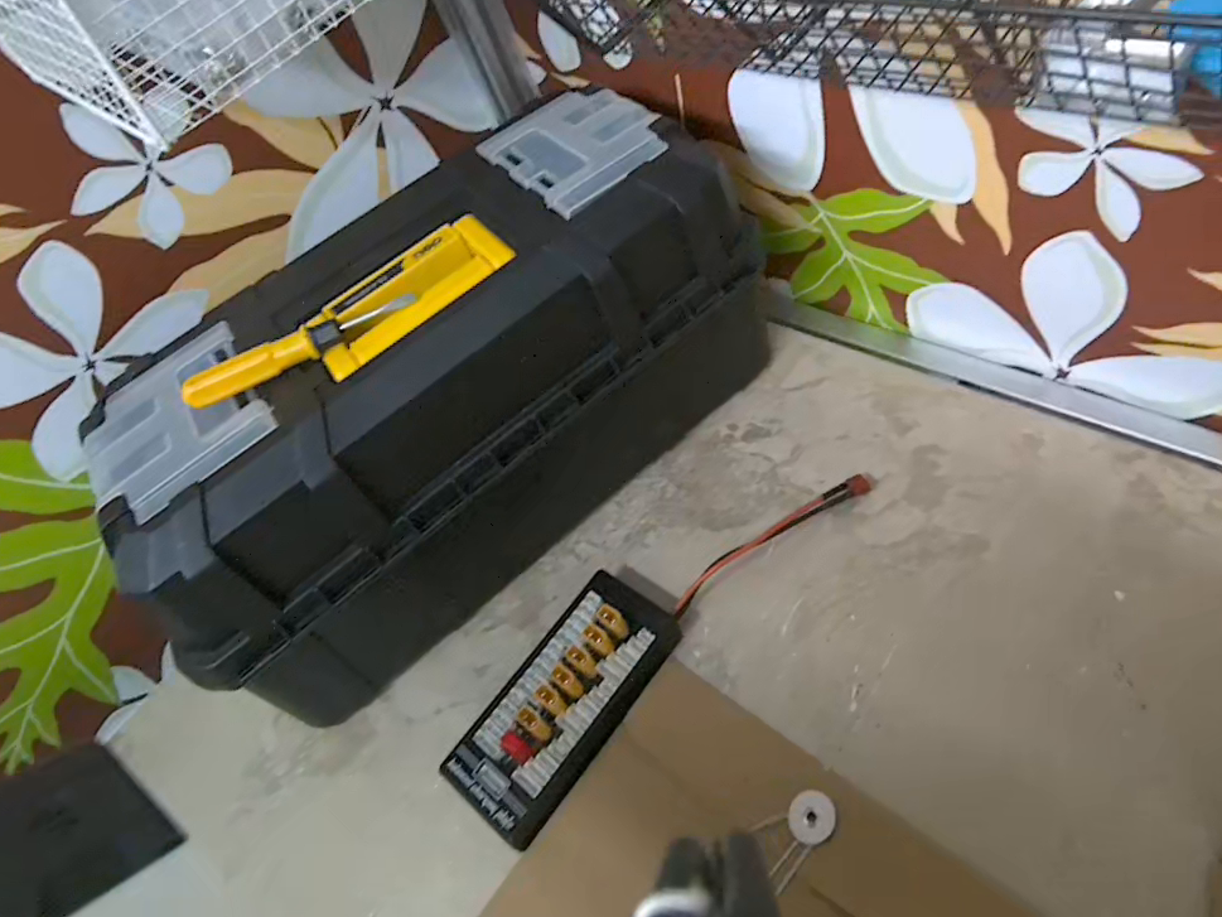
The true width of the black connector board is 69 mm.
